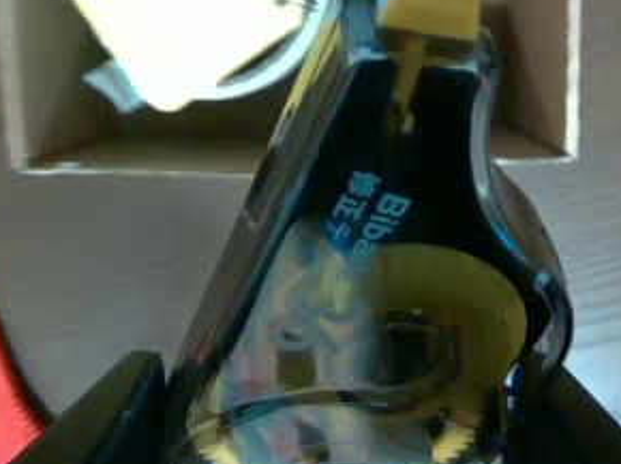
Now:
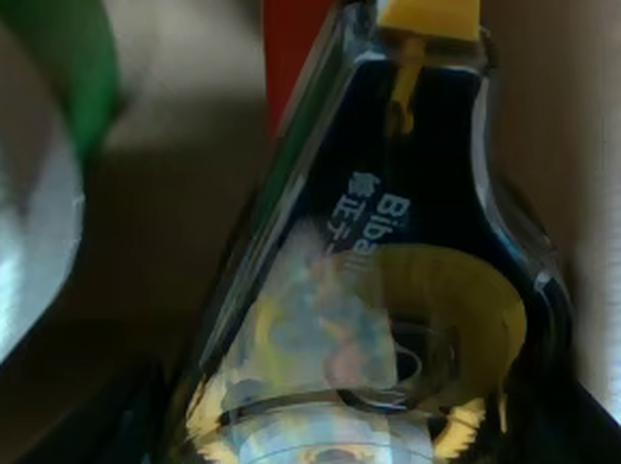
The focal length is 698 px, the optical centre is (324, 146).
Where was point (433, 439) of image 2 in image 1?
moved
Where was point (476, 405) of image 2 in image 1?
on the gripper
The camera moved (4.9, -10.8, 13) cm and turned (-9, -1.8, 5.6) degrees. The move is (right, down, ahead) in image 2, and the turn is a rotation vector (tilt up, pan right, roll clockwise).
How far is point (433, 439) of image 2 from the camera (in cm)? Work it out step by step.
Same point in image 1: it moved, so can't triangulate
Depth by eye ≈ 8.1 cm
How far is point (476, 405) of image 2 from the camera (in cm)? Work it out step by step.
Same point in image 1: it moves with the camera, so can't triangulate
Depth by eye ≈ 7.5 cm
